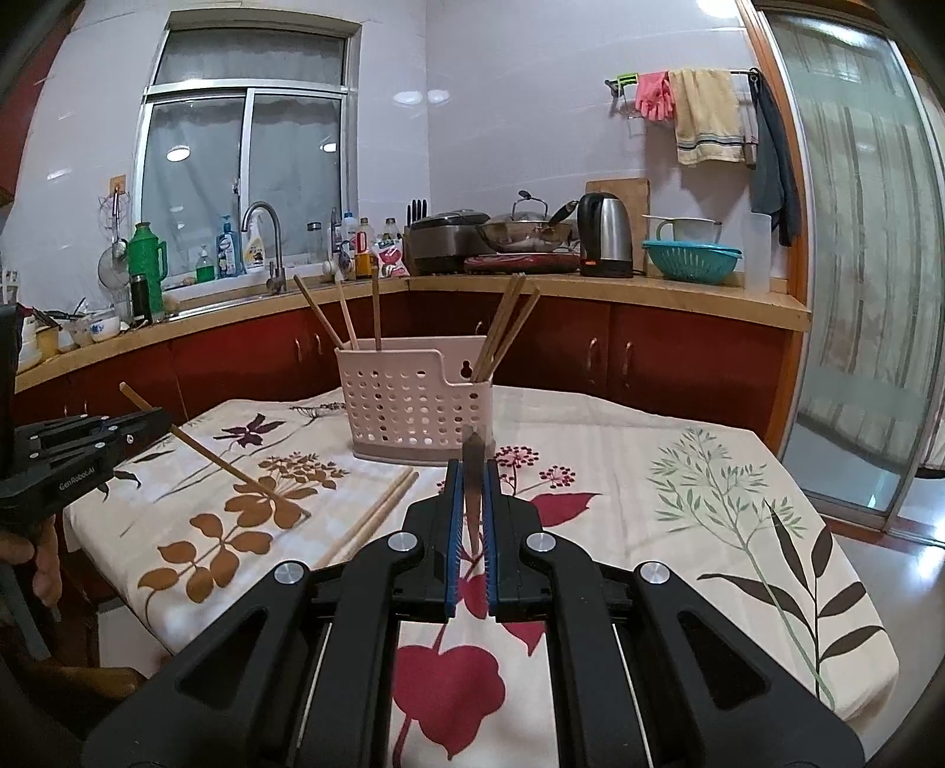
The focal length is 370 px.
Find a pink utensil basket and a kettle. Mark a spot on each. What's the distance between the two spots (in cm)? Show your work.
Pink utensil basket: at (411, 398), depth: about 41.5 cm
Kettle: at (602, 214), depth: about 81.3 cm
Gap across the image: about 59.0 cm
Depth gap = 81.3 - 41.5 = 39.8 cm
Distance = sqrt(gap across the image^2 + depth gap^2) = sqrt(59.0^2 + 39.8^2) = 71.2 cm
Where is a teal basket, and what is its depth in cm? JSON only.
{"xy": [690, 262], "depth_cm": 79.8}
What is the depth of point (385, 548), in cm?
7.7
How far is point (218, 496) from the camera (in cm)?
35.7
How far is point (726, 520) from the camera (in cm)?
28.8
